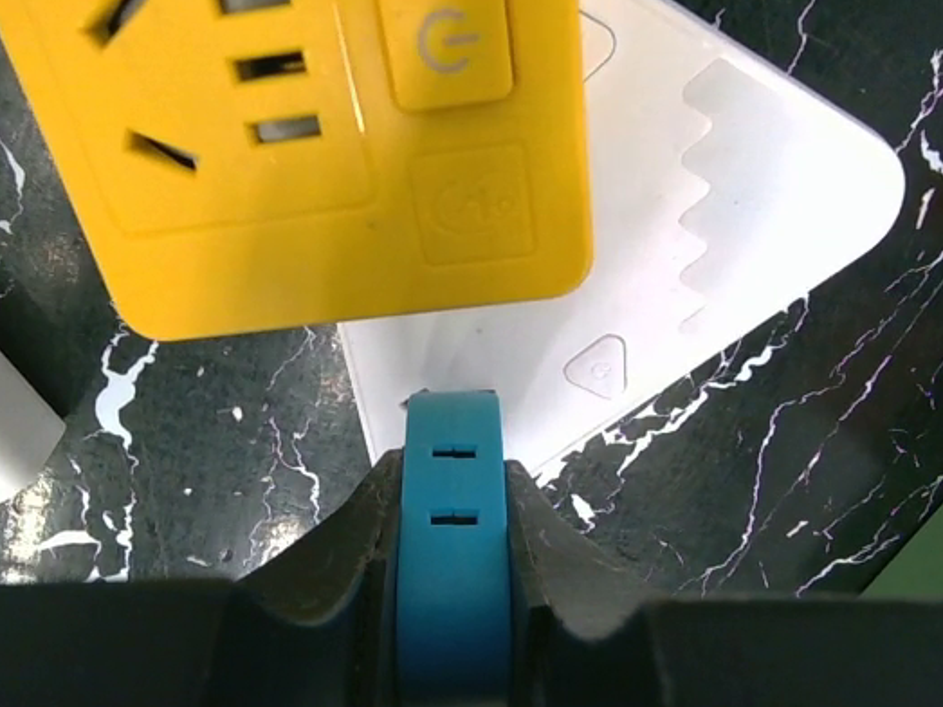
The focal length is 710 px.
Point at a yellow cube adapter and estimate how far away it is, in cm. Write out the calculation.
Location: (300, 130)
Endpoints: (47, 139), (583, 139)
Size in pixels = 583 - 47 = 536 px
Actual size ≈ 6.6 cm
Distance = focal length · actual size / size in pixels = 710 · 6.6 / 536 = 8.7 cm
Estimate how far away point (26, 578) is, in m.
0.204
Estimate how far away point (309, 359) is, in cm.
18.6
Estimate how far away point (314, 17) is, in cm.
7.8
